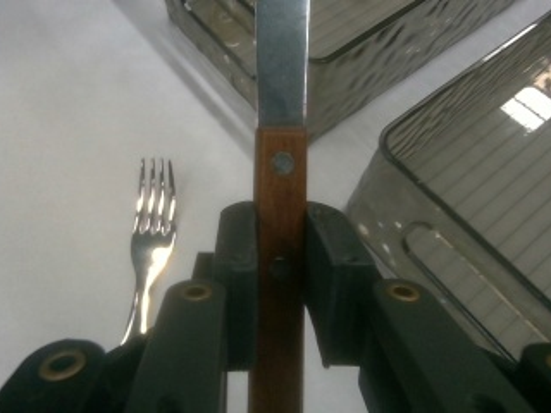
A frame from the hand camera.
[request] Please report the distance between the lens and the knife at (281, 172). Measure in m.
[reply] Its depth is about 0.083 m.
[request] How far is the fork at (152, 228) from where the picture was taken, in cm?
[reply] 21.0 cm from the camera.
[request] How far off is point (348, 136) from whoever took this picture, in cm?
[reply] 24.3 cm or so.
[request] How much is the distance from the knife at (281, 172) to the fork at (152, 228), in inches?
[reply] I'd say 5.8 in.
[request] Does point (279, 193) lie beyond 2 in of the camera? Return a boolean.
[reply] True
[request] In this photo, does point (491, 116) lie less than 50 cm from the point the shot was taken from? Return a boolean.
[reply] True
